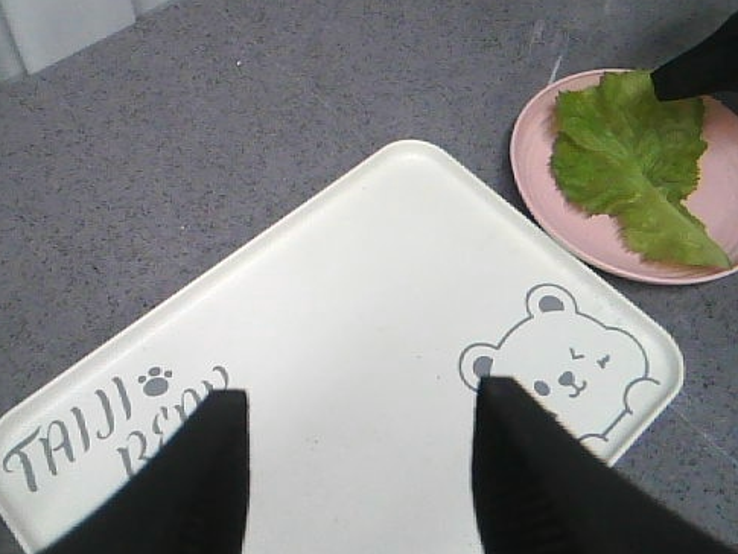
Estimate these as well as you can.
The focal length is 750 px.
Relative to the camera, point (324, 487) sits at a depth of 44.9 cm.
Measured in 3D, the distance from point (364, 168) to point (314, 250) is 7.9 cm.
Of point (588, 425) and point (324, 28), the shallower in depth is point (588, 425).
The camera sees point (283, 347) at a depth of 49.1 cm.
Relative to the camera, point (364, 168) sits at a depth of 56.1 cm.
